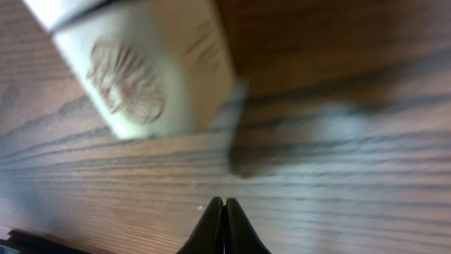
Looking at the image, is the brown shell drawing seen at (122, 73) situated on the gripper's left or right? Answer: left
